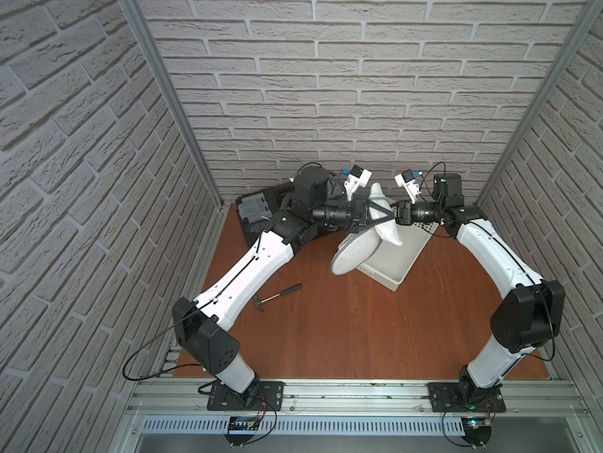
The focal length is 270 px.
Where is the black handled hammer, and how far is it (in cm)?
(257, 300), 92.7 cm
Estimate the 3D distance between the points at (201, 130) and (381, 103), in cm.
65.1
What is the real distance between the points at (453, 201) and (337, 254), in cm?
31.4
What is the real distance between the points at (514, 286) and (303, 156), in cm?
84.6
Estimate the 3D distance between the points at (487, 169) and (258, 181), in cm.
96.4
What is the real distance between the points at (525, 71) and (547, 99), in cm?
12.0
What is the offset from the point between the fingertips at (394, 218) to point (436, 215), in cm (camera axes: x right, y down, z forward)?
11.5, -0.8, 5.9
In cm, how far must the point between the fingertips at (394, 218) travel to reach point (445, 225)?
12.9
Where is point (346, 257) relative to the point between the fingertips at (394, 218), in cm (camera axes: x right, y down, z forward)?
-10.5, 9.1, 4.2
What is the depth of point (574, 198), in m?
0.767
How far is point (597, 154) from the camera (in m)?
0.699
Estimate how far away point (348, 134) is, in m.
1.012
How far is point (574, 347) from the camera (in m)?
0.769
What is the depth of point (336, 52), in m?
0.798
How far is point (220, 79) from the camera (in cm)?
85.6
